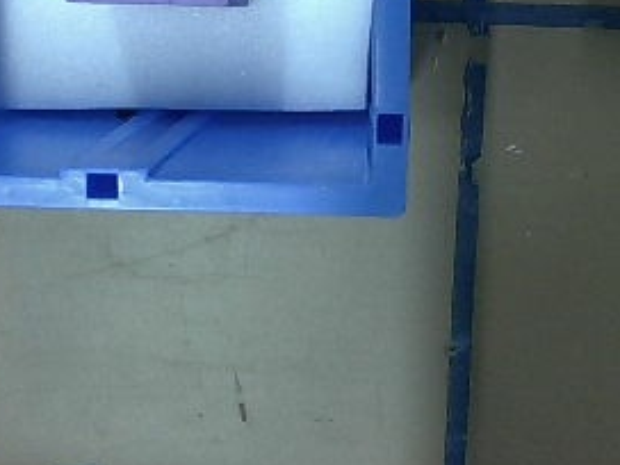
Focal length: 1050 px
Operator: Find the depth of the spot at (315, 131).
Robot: 17.3 inches
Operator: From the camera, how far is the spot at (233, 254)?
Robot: 19.8 inches
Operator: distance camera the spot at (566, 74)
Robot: 18.5 inches
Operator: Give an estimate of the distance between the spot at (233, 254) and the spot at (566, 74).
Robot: 6.9 inches
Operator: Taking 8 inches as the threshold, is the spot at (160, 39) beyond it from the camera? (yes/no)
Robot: Yes
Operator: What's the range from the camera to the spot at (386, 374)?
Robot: 20.2 inches
